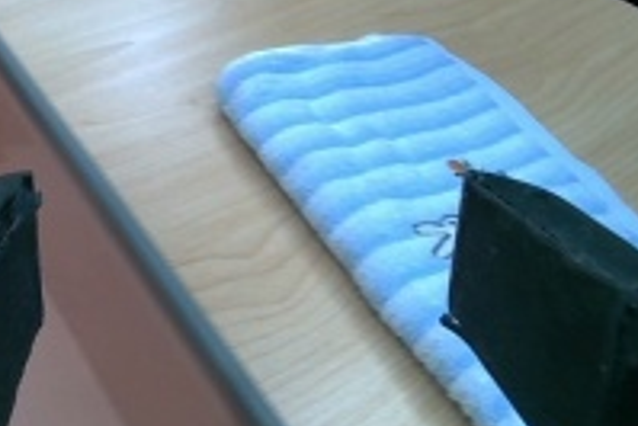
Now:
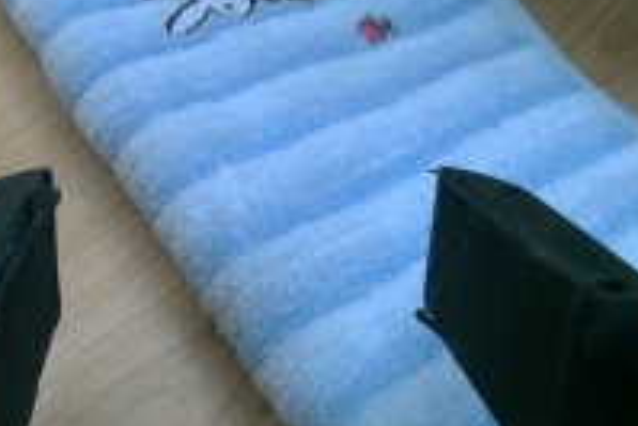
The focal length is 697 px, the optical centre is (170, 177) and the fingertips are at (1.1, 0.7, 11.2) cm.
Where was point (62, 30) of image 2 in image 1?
[372, 254]
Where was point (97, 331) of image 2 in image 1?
out of view
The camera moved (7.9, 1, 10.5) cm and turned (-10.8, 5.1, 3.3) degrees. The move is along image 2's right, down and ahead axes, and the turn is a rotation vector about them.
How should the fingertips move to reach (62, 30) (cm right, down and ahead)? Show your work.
In image 1: (372, 254)
Lens distortion: small
Corrected for the turn = (372, 254) rotated by (10.8, -5.1, -3.3) degrees = (306, 112)
Disparity in x = 306 - 62 = 244 px
Pixels from centre = 306 - 170 = 136 px
Depth = (focal length × move right - pixels from centre × move ahead) / disparity = (697 × 7.9 - 136 × 10.5) / 244 = (5506.3 - 1428) / 244 = 4078.3 / 244 = 16.7 cm
Right of the camera = (x - centre x) × depth / focal length = (62 - 170) × 16.7 / 697 = -2.6 cm
Down from the camera = (y - centre y) × depth / focal length = (30 - 177) × 16.7 / 697 = -3.5 cm
From the fingertips = (right, down, depth) - fingertips = (-2.6, -3.5, 16.7) - (1.1, 0.7, 11.2) = (-3.7, -4.2, 5.5) cm
Would closing now pinch that exact spot? no
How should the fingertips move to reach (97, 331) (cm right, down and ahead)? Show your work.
In image 1: out of view, so can't triangulate
Depth by eye ≈ 14.8 cm
Right of the camera = (x - centre x) × depth / focal length = (97 - 170) × 14.8 / 697 = -1.6 cm
Down from the camera = (y - centre y) × depth / focal length = (331 - 177) × 14.8 / 697 = 3.3 cm
From the fingertips = (right, down, depth) - fingertips = (-1.6, 3.3, 14.8) - (1.1, 0.7, 11.2) = (-2.7, 2.6, 3.6) cm
Would closing now pinch that exact spot? no
